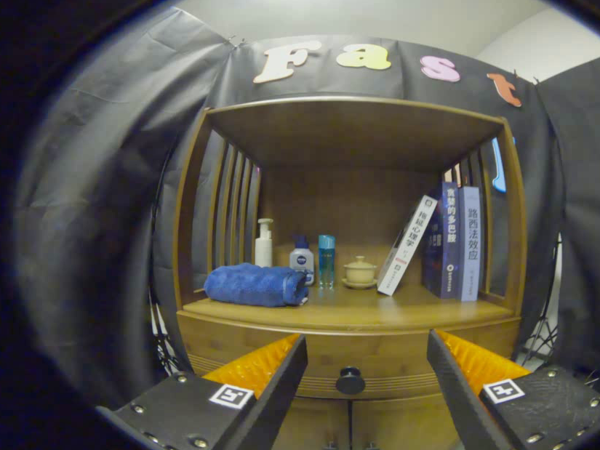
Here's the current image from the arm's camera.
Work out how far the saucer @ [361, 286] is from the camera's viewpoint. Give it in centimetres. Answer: 51.3 centimetres.
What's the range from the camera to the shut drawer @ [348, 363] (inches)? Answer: 10.3 inches.
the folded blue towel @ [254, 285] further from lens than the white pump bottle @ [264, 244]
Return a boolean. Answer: False
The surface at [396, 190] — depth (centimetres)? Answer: 63.5 centimetres.
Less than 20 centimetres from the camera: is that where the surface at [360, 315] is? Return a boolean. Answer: False
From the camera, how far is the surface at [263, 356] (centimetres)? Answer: 11.1 centimetres.
